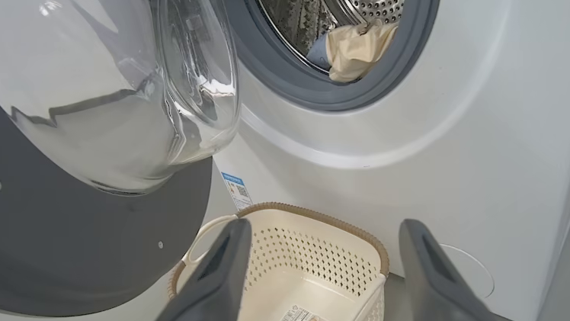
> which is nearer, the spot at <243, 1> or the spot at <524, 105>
The spot at <524, 105> is the nearer one.
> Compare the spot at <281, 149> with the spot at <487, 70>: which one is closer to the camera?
The nearer one is the spot at <487, 70>.
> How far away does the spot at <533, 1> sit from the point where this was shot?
I'd say 26.3 cm.
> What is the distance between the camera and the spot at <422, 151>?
Somewhere near 40.4 cm.
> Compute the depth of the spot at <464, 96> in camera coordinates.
Its depth is about 34.5 cm.
